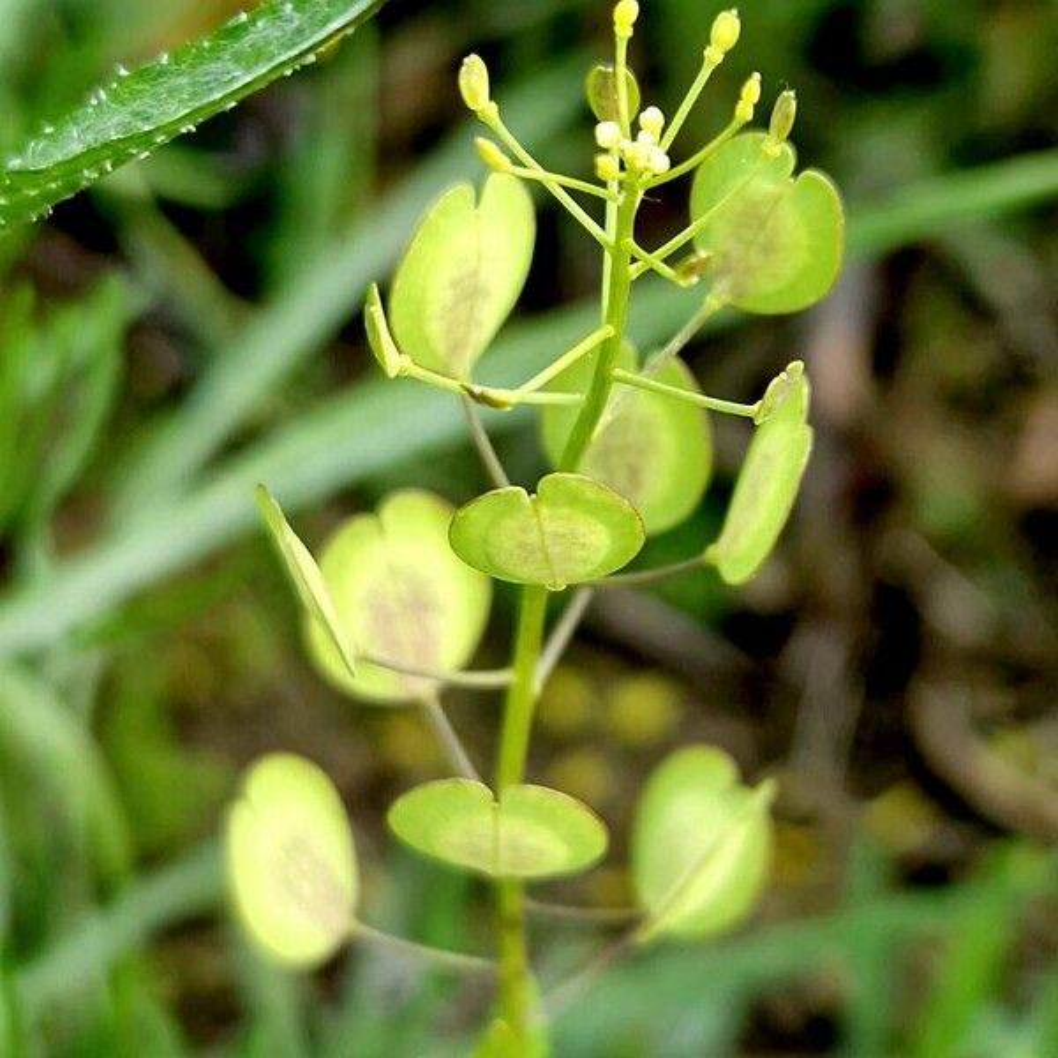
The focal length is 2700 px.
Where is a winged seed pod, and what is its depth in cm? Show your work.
Pixel: (291, 861)
Edges: (277, 753), (307, 968)
Span in pixels = √((307 − 277)² + (968 − 753)²) = 217 px
Real span ≈ 1.2 cm
Depth = focal length × real span ÷ span in pixels = 2700 × 1.2 ÷ 217 = 14.9 cm
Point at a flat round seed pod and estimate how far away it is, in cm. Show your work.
Pixel: (766, 482)
Edges: (730, 582), (803, 365)
Span in pixels = √((803 − 730)² + (582 − 365)²) = 229 px
Real span ≈ 1.1 cm
Depth = focal length × real span ÷ span in pixels = 2700 × 1.1 ÷ 229 = 13.0 cm
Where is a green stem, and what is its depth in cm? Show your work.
Pixel: (506, 780)
Edges: (514, 1037), (528, 586)
Span in pixels = √((528 − 514)² + (1037 − 586)²) = 451 px
Real span ≈ 2.3 cm
Depth = focal length × real span ÷ span in pixels = 2700 × 2.3 ÷ 451 = 13.8 cm
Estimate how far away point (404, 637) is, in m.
0.151
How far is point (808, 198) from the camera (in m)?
0.132
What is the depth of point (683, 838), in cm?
16.2
